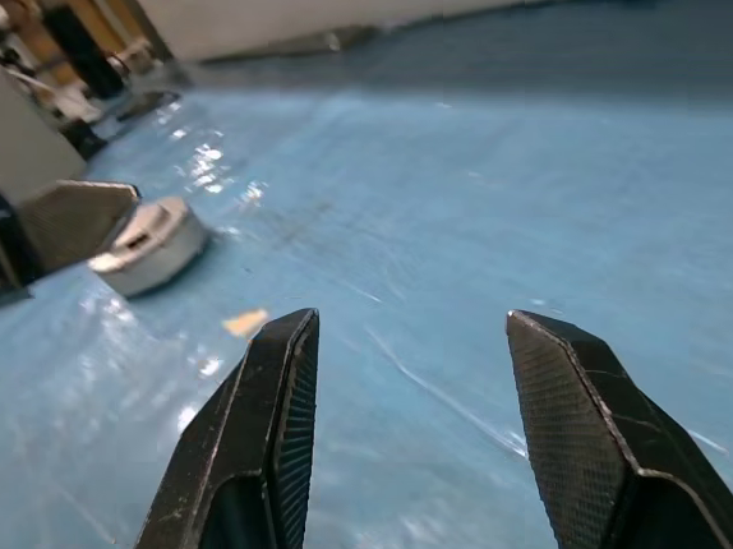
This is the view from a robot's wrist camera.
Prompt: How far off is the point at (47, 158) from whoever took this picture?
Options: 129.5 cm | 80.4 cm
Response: 80.4 cm

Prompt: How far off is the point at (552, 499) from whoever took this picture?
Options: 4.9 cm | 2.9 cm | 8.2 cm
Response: 8.2 cm

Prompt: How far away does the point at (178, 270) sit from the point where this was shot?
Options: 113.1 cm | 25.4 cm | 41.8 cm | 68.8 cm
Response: 41.8 cm

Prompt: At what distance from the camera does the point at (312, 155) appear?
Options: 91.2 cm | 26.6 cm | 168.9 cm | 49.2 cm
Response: 49.2 cm

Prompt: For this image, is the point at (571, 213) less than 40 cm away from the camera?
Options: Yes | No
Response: Yes

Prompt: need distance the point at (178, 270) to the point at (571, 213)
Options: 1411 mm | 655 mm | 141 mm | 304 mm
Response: 304 mm

